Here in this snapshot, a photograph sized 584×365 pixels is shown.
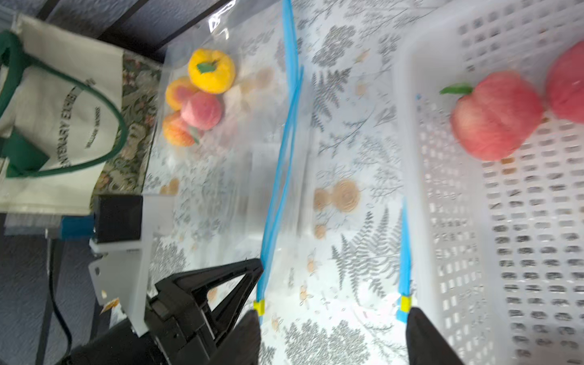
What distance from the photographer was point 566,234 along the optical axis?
201mm

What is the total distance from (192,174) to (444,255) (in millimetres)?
494

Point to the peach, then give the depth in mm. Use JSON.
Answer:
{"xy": [494, 115], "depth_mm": 189}

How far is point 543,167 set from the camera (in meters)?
0.213

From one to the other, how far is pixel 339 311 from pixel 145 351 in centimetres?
19.9

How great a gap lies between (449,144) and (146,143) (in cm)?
66.3

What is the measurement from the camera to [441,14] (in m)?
0.192

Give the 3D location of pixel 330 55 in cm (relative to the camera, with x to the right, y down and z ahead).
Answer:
(5.9, -17.4, 38.6)

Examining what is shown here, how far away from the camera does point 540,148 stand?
8.46 inches

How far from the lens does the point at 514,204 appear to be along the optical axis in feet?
0.742

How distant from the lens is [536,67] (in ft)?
0.671

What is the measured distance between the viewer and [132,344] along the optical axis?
21.0 centimetres

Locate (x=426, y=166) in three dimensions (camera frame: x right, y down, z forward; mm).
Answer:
(104, -11, 195)

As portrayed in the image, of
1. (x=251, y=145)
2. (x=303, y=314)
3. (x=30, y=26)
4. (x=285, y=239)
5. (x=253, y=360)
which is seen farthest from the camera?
(x=30, y=26)

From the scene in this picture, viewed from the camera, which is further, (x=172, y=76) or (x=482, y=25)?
(x=172, y=76)

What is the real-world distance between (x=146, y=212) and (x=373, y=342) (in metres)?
0.254

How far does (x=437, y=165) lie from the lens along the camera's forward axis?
0.680 feet

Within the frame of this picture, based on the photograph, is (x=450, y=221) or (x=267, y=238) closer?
(x=450, y=221)
